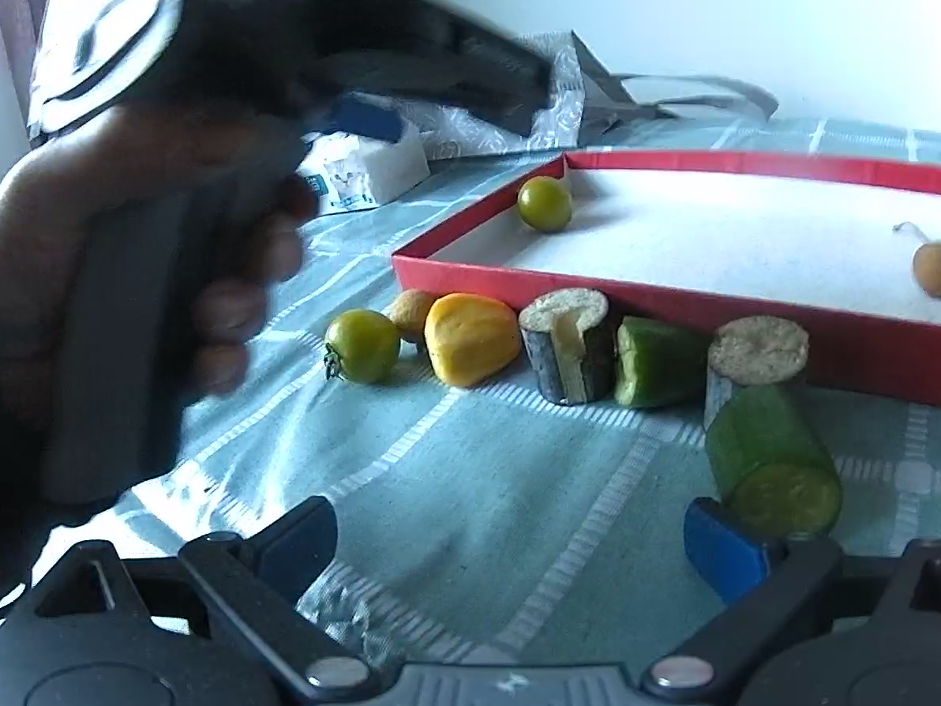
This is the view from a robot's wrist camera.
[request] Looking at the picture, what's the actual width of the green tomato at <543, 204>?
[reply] Approximately 3.4 cm
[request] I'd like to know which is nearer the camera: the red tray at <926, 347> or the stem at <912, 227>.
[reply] The red tray
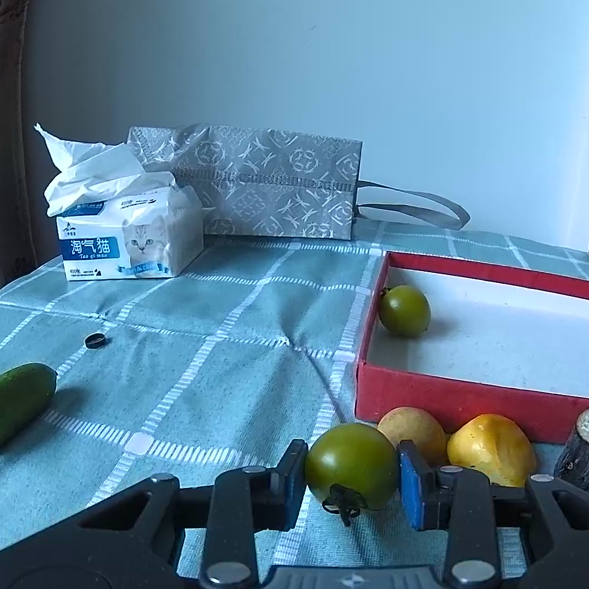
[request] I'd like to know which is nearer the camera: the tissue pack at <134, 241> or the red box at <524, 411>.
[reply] The red box
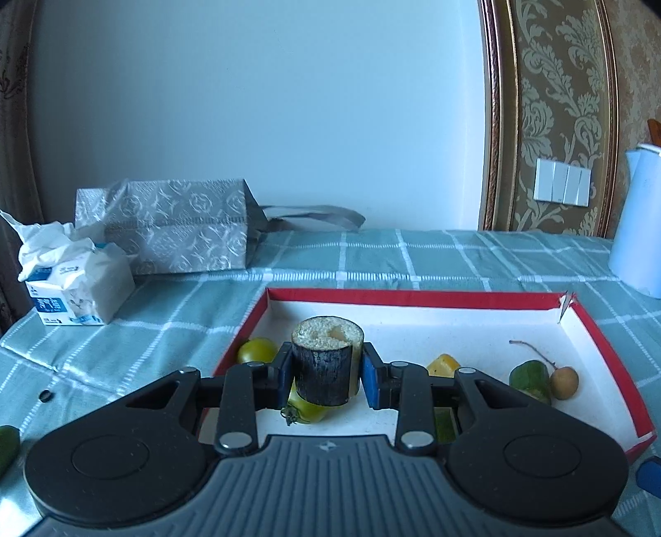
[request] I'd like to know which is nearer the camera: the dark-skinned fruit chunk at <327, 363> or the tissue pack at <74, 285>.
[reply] The dark-skinned fruit chunk
